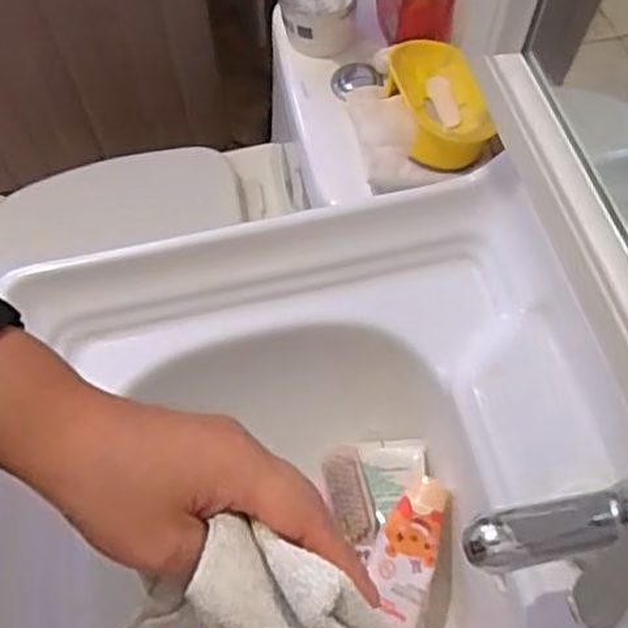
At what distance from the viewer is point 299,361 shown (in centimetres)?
67.4

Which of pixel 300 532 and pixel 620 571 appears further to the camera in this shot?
pixel 620 571

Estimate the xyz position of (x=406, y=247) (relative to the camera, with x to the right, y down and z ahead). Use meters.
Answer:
(0.085, -0.065, 0.668)

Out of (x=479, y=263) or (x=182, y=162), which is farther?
(x=182, y=162)

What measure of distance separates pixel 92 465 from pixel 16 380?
49 mm

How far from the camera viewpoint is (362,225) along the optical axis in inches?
26.07

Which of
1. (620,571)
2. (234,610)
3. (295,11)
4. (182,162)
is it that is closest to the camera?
(234,610)

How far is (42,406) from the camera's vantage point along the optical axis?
0.338 meters

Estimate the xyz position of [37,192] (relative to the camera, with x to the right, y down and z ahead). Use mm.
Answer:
(-414, -187, 1090)

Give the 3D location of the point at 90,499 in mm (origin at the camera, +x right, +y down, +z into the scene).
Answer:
(-92, 71, 331)

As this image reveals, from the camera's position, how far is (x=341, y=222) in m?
0.657

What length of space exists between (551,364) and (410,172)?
0.223 meters

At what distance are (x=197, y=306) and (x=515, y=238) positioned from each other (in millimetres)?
287

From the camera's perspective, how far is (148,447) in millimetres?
341

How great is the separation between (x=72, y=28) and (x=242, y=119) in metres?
0.550

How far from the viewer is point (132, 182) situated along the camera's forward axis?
3.653 ft

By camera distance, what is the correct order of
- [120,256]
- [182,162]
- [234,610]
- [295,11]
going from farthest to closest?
[182,162] → [295,11] → [120,256] → [234,610]

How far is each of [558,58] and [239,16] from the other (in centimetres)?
85.2

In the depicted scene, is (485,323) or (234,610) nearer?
(234,610)

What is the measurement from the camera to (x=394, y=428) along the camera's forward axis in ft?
2.295

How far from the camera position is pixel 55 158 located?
1376 millimetres

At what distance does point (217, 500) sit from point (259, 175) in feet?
2.929

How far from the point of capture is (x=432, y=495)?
0.648 m
